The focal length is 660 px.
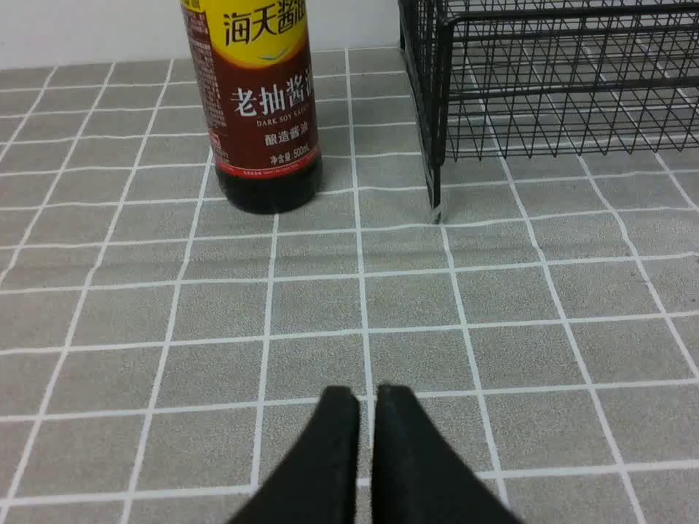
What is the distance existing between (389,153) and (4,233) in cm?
24.0

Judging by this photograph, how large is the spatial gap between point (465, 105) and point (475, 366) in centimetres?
24.3

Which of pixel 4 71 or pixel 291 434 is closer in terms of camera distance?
pixel 291 434

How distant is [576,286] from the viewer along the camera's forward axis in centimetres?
33.2

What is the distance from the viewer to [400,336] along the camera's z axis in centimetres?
31.2

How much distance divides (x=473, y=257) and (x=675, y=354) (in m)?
0.107

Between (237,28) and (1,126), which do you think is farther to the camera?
(1,126)

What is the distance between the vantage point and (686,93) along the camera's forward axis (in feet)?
1.557

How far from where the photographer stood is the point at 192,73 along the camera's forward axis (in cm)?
54.1

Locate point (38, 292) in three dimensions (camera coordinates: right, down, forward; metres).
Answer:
(-0.163, 0.016, 0.347)

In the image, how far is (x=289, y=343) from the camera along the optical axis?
31.2cm

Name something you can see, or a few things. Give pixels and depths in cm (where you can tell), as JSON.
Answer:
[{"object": "wire rack", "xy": [576, 80]}, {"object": "soy-sauce bottle", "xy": [263, 123], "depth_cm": 34.5}]

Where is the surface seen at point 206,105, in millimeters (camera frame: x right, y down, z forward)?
(-76, -83, 352)

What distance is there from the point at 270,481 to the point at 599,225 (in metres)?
0.326

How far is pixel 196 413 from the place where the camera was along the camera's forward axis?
28.4 cm

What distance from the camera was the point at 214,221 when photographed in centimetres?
38.8

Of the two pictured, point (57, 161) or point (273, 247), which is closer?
point (273, 247)

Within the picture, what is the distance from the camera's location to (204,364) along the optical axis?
0.304m
